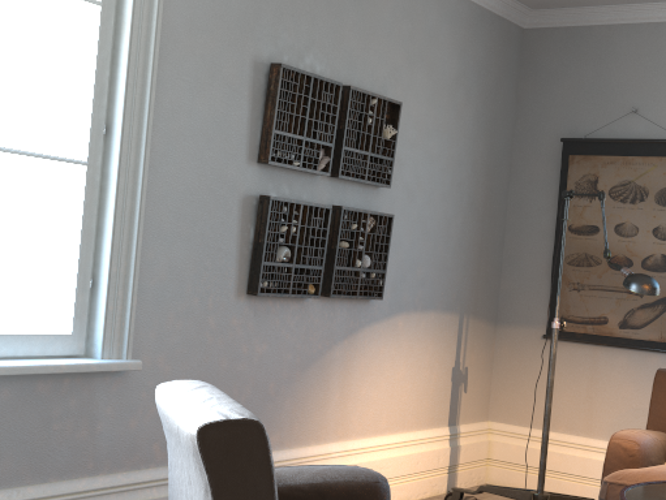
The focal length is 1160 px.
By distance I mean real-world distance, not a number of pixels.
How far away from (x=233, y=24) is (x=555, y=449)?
326 centimetres

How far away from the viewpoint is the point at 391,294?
5.75m

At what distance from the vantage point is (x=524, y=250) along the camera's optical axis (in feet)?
22.1

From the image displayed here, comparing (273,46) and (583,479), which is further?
(583,479)

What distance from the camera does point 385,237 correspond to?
5.51m

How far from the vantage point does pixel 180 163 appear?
14.2ft

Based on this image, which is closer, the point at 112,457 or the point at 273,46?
the point at 112,457

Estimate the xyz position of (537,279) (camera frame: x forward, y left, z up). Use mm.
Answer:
(6687, -1163, -168)

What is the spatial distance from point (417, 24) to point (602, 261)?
1720 mm

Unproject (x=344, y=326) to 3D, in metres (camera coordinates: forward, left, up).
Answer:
(5.40, -0.05, -0.36)

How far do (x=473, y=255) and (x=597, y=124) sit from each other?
1.01 meters

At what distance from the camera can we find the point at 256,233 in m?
4.73

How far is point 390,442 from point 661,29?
2.68 meters

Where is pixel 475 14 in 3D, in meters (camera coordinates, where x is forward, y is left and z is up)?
(6.29, -0.76, 1.26)

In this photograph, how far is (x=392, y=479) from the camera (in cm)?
581

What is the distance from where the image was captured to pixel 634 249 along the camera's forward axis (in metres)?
6.36

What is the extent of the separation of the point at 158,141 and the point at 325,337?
1449 millimetres

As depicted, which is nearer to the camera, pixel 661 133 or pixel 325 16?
pixel 325 16

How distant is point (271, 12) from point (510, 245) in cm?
258

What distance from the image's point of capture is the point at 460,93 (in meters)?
6.22

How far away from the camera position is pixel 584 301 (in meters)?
6.50

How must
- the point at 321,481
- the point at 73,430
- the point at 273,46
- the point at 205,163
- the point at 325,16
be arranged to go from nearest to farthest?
1. the point at 321,481
2. the point at 73,430
3. the point at 205,163
4. the point at 273,46
5. the point at 325,16

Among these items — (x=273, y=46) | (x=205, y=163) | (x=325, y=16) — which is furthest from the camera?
(x=325, y=16)
